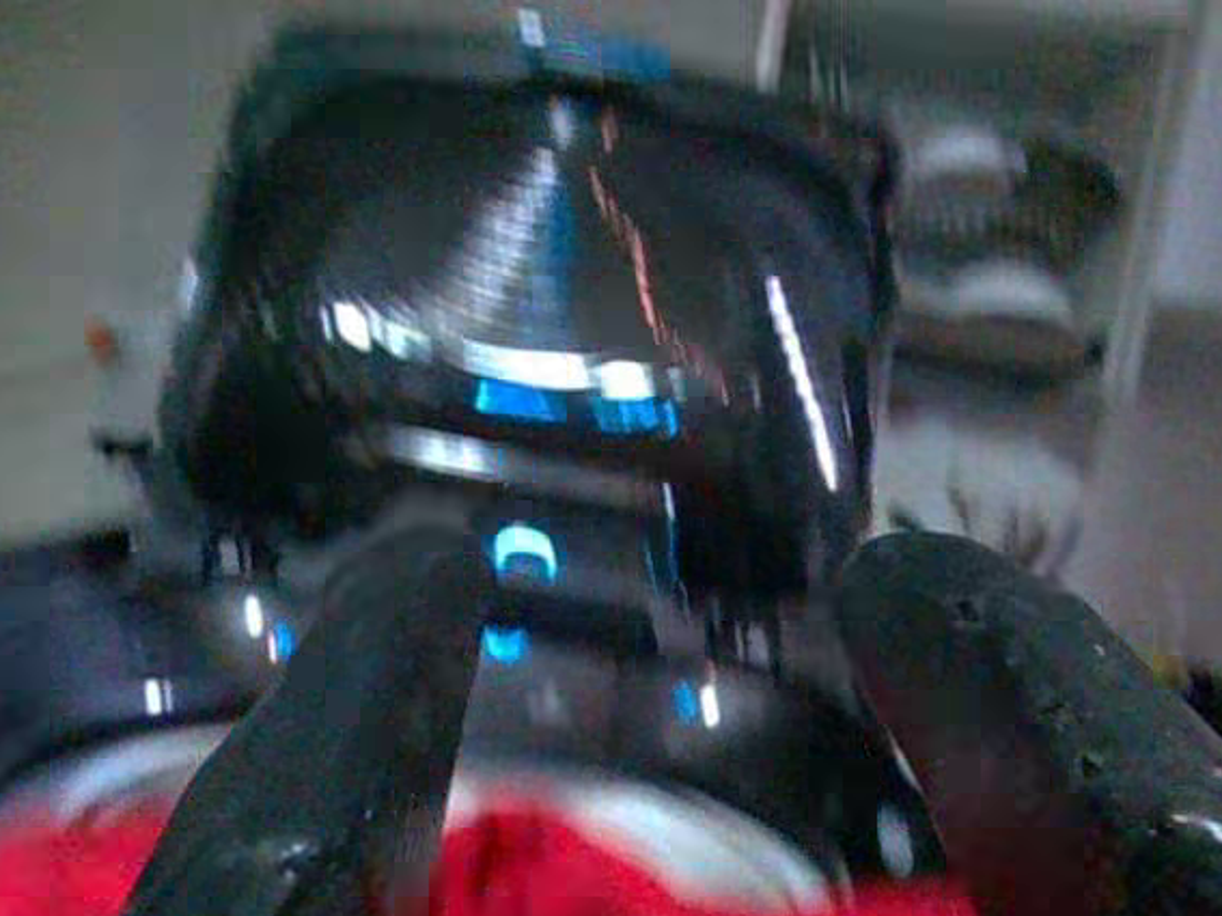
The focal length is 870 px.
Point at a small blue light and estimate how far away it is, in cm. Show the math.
Pixel: (498, 397)
Edge pixels: (477, 395), (563, 407)
Apparent span = sqrt((563 - 477)**2 + (407 - 395)**2) = 87 px
Physical span ~ 5.5 cm
Depth = focal length * physical span / apparent span = 870 * 5.5 / 87 = 55.0 cm
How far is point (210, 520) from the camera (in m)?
0.576
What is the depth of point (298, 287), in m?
0.568
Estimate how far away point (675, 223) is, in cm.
58.3
